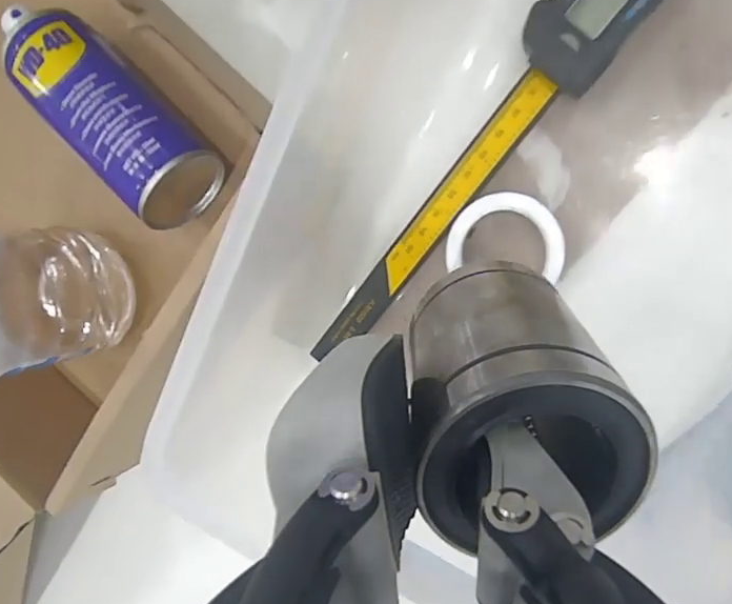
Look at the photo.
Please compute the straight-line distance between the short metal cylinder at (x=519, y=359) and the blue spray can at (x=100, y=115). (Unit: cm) Somewhere around 20.5 centimeters.
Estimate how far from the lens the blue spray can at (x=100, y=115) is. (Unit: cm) 22.8 centimeters from the camera.
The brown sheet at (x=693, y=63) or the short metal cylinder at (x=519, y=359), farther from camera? The brown sheet is deeper.
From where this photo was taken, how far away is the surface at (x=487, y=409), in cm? Maybe 10.6 centimeters.
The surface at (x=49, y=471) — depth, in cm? Estimated at 26.9 centimeters.
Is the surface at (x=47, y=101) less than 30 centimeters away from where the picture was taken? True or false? true
